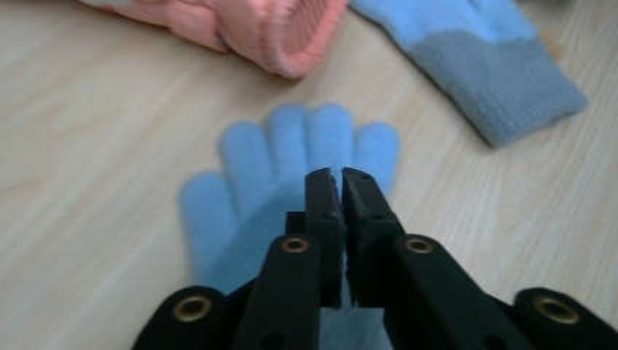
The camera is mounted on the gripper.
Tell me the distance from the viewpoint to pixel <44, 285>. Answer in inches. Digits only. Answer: 4.4
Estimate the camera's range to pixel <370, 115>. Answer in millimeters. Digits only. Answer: 152
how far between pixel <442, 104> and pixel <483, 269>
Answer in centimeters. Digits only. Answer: 8.0
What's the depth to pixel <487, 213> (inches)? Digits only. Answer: 5.5
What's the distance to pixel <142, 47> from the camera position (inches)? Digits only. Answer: 6.0
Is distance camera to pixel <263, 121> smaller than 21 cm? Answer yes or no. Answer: Yes.
